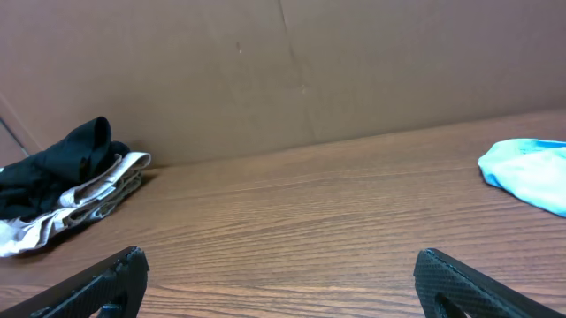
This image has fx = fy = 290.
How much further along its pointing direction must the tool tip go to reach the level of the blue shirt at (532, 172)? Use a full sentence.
To be level with the blue shirt at (532, 172), the gripper must still advance 24.3 centimetres.
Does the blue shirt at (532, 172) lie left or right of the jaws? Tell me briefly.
The blue shirt at (532, 172) lies to the gripper's right.
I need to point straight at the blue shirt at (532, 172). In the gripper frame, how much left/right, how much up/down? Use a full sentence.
The gripper should go 31.1 centimetres to the right and 9.2 centimetres down.
